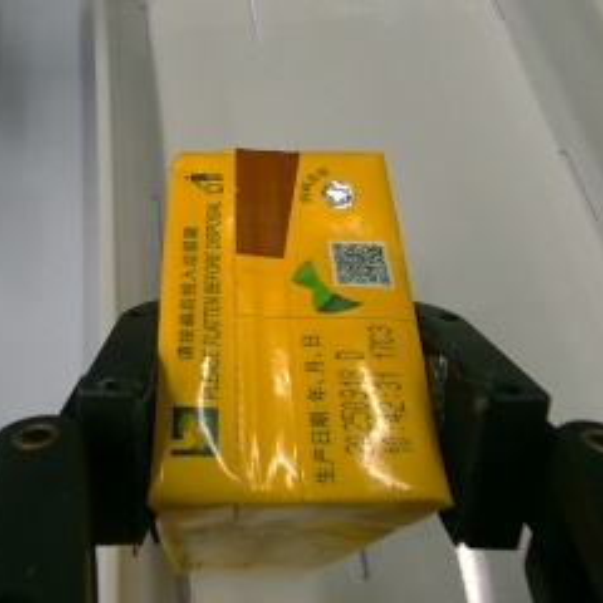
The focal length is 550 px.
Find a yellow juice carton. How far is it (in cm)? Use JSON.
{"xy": [297, 471], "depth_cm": 7.3}
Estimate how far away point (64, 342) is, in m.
0.206
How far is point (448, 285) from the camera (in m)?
0.209
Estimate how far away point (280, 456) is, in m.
0.073
